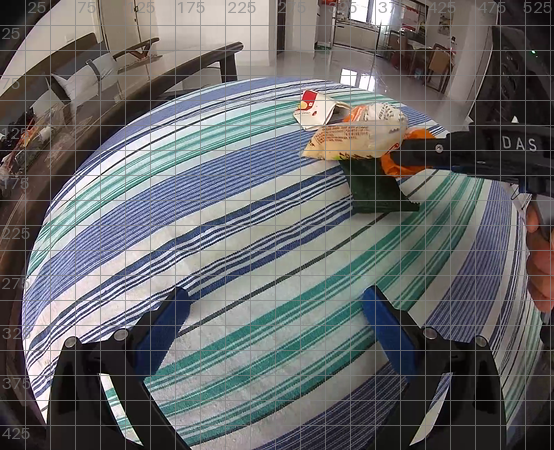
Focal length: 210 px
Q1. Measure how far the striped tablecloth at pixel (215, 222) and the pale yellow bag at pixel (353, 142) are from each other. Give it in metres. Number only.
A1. 0.115

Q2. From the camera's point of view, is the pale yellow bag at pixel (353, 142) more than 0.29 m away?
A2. Nope

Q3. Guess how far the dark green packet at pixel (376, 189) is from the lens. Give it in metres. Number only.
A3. 0.144

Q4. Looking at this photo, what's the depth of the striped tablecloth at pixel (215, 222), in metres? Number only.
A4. 0.140

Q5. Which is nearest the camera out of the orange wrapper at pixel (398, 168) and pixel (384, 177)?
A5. orange wrapper at pixel (398, 168)

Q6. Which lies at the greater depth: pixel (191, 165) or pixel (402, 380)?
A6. pixel (191, 165)

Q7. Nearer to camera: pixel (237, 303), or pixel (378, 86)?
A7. pixel (237, 303)

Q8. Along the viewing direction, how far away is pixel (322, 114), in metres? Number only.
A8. 0.201

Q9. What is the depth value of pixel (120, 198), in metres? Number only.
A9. 0.154

